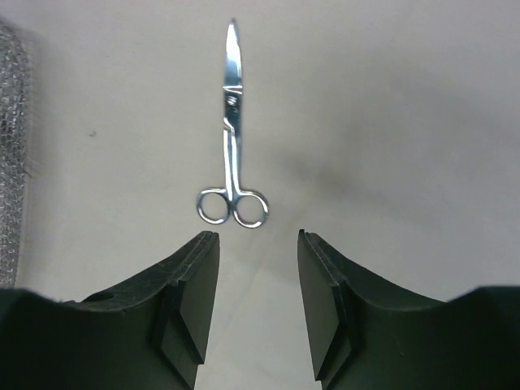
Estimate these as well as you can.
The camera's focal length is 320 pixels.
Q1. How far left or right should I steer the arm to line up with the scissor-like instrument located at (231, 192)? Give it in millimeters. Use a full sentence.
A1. For the fingers to line up with the scissor-like instrument located at (231, 192), the hand should shift 16 mm to the left.

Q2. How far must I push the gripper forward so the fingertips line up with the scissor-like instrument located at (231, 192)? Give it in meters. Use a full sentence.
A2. Along the tool axis, the scissor-like instrument located at (231, 192) sits beyond the tool tip by 0.064 m.

